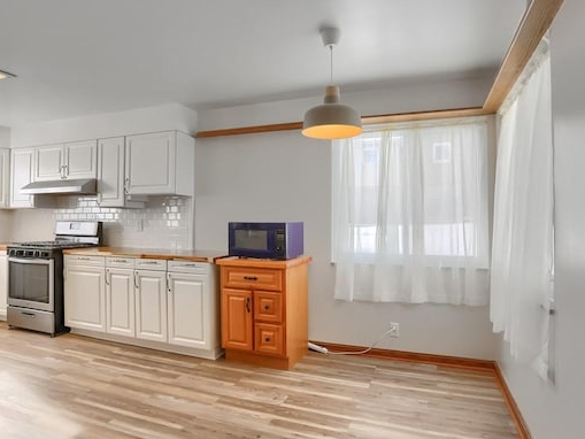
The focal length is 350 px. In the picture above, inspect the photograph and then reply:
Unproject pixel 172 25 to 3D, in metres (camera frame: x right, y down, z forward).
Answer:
(-0.72, -1.17, 2.15)

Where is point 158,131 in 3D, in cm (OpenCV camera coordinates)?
(-139, -91, 369)

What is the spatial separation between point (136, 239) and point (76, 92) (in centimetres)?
168

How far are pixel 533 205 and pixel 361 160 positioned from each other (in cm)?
172

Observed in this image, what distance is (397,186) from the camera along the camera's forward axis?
3.10 m

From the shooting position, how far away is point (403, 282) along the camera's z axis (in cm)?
311

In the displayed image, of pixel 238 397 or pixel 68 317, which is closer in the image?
pixel 238 397

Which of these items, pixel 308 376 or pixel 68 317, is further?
pixel 68 317

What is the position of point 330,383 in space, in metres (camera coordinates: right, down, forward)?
(0.29, 1.25, 2.71)

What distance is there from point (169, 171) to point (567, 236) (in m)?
3.28

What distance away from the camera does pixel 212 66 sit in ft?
8.97

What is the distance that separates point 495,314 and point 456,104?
5.77 ft

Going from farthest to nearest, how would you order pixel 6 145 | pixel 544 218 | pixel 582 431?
1. pixel 6 145
2. pixel 544 218
3. pixel 582 431

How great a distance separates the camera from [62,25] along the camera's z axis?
7.08 feet

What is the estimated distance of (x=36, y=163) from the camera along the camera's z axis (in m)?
4.36

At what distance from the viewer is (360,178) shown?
324 cm

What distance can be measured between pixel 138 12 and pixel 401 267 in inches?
105

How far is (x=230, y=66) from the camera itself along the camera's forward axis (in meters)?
2.73

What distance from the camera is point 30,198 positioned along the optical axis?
174 inches

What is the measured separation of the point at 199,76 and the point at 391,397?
288cm

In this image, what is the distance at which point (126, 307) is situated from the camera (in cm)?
350

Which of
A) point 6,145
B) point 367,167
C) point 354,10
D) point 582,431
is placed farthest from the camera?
point 6,145

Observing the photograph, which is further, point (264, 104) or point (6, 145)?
point (6, 145)
